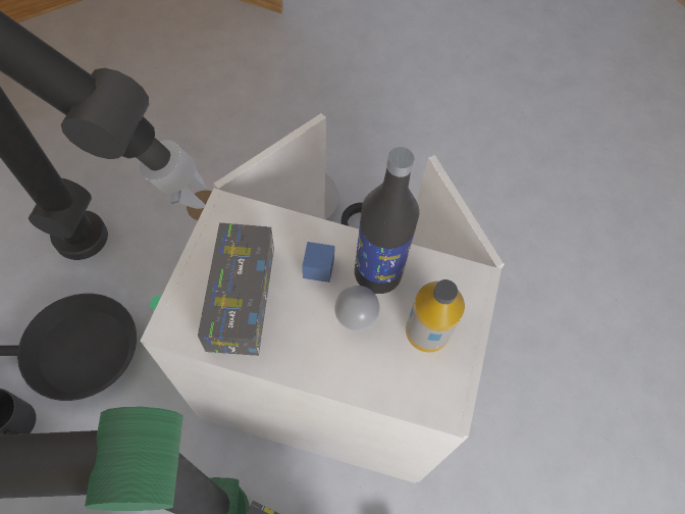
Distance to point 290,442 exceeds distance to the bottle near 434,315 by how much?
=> 0.46 m
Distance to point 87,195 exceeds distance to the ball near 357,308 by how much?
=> 0.53 m
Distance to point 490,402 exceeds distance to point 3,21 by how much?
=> 0.49 m
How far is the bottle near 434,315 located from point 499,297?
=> 0.72 m
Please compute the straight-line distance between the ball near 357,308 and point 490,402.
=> 0.64 m
